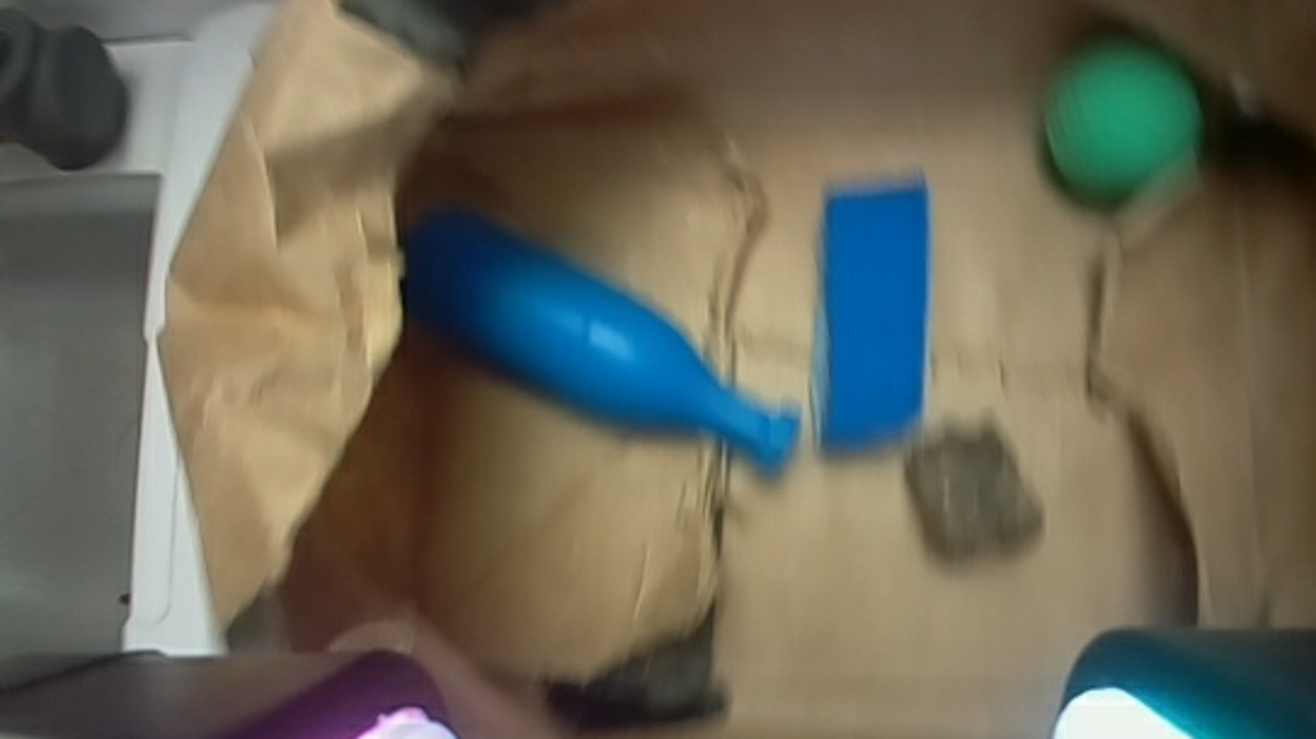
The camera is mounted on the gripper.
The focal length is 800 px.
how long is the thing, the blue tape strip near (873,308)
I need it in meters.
I'd put the blue tape strip near (873,308) at 0.071 meters.

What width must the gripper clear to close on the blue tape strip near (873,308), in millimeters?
Probably around 29 millimeters.

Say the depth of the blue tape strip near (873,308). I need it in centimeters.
Its depth is about 20.8 centimeters.

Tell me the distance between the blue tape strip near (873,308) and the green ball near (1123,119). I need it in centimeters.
I'd say 8.3 centimeters.

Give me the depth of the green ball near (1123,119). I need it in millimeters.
It's about 205 millimeters away.

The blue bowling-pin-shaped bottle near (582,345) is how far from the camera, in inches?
Maybe 7.9 inches.

